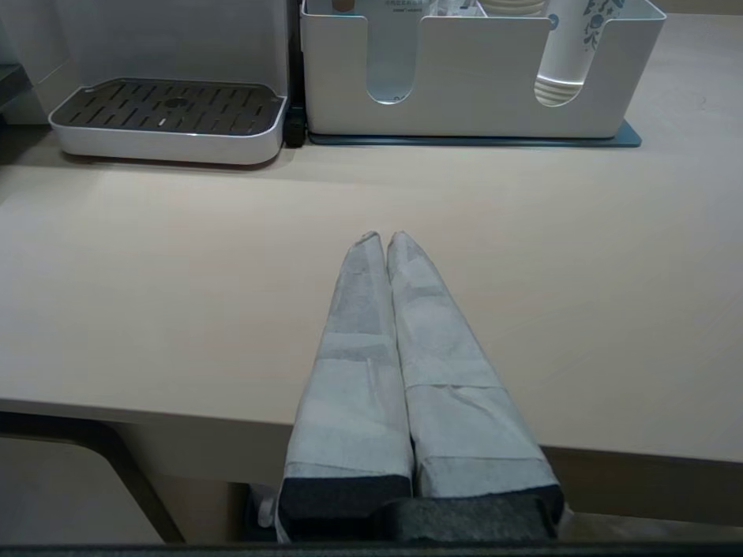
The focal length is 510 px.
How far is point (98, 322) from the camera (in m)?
0.305
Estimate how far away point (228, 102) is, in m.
0.449
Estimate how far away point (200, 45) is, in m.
0.450
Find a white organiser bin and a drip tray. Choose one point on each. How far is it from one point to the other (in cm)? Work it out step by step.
White organiser bin: pixel (177, 50), depth ~ 45.6 cm
Drip tray: pixel (198, 108), depth ~ 43.8 cm
Offset across the image ~ 6.3 cm
Depth offset = 45.6 - 43.8 = 1.8 cm
Total distance = sqrt(offset across the image**2 + depth offset**2) = sqrt(6.3**2 + 1.8**2) = 6.6 cm
